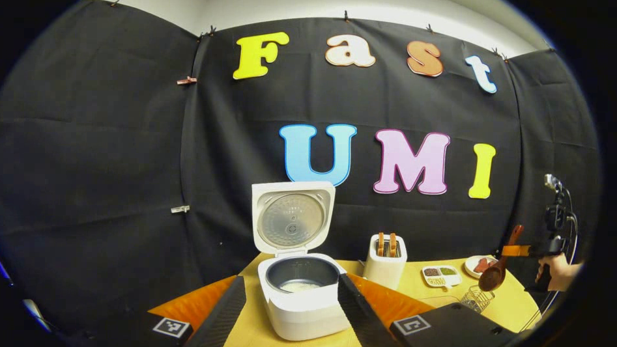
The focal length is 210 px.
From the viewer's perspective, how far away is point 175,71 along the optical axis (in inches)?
31.09

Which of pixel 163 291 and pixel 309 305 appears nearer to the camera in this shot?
pixel 309 305

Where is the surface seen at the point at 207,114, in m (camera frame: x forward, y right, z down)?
(0.922, -0.497, -0.347)

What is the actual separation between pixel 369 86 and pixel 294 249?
0.826m

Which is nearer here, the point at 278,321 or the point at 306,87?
the point at 278,321

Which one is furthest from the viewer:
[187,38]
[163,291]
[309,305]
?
[187,38]

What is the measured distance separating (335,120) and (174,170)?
2.600 feet

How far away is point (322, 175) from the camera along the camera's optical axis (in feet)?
2.963

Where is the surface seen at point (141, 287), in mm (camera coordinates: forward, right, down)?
(538, -695, 548)

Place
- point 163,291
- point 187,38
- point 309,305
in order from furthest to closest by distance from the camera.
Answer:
point 187,38
point 163,291
point 309,305

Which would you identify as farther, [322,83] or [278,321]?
[322,83]

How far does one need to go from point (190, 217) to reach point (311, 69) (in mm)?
1014

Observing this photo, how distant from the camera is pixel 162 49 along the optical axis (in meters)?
0.669

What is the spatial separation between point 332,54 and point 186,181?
3.316ft

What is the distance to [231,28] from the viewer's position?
905mm

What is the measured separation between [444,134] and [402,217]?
1.597ft

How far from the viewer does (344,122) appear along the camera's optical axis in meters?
0.878

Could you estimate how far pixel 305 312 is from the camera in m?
0.315

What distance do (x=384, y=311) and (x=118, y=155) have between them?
0.898 metres

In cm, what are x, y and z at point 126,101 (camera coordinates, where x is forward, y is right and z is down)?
(54.6, -71.1, -34.9)

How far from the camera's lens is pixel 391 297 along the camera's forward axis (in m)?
0.097

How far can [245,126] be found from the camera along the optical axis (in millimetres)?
931

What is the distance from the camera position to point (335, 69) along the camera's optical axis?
865 mm
